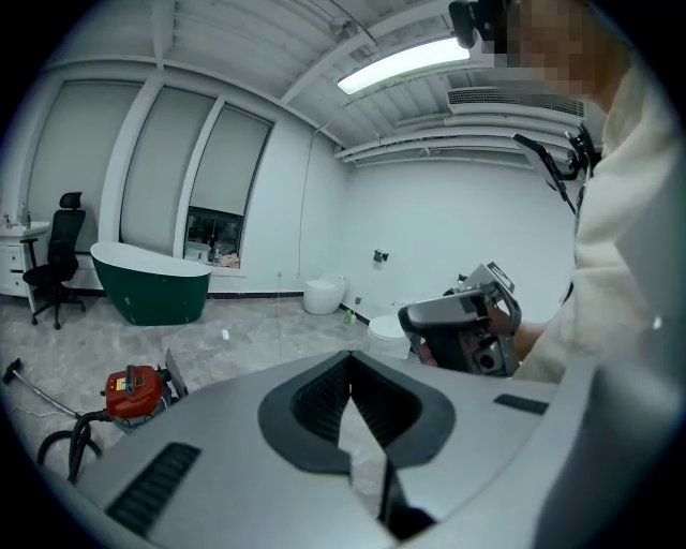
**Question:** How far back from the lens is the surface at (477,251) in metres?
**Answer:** Roughly 1.46 meters.

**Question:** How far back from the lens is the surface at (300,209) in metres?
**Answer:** Roughly 2.35 meters.

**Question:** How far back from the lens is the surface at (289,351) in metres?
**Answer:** Roughly 1.40 meters.

